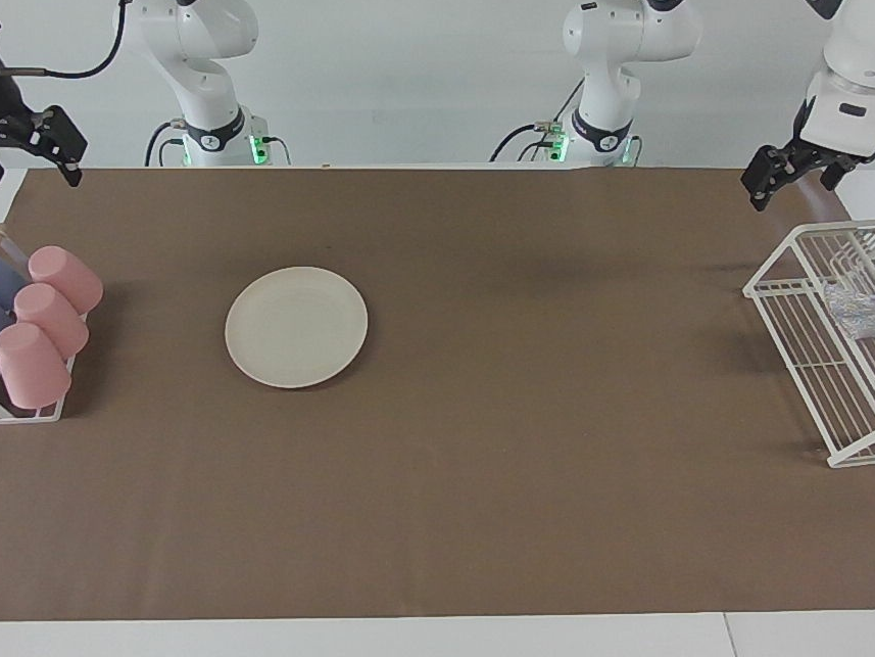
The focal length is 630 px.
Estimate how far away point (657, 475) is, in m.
0.896
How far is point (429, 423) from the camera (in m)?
0.938
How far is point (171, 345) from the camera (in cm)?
100.4
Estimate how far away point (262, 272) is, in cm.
109.6
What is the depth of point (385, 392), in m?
0.964
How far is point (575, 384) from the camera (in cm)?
97.9
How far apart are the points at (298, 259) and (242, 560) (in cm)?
50.0
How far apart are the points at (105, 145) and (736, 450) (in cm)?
189.3
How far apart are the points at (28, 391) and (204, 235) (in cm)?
40.3
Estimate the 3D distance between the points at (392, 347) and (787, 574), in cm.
62.4
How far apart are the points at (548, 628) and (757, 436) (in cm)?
42.7
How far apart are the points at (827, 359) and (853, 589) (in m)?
0.342
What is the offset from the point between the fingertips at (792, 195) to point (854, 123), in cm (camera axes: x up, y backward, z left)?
3.8, 19.4, 6.2
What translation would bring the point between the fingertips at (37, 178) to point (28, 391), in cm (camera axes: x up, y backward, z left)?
-26.7, -12.0, 8.4
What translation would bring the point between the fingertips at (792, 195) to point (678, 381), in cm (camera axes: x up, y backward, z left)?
-26.0, -20.2, 5.5
